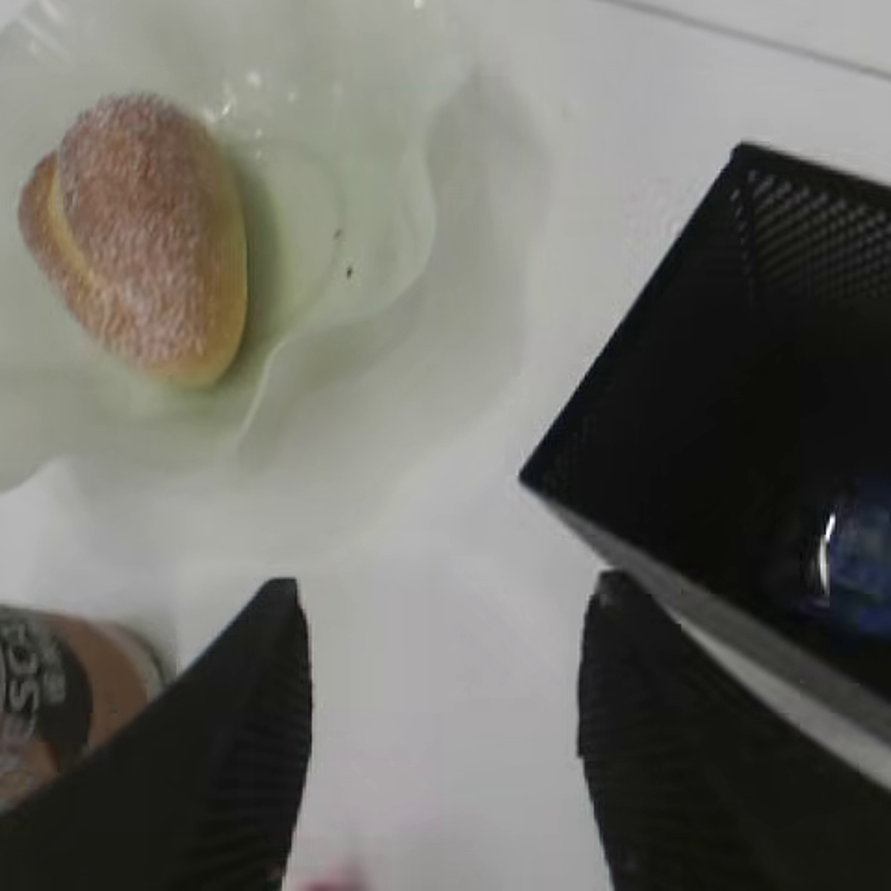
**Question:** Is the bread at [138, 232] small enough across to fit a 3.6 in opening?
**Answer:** Yep.

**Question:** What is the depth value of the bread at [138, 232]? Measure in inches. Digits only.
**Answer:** 10.8

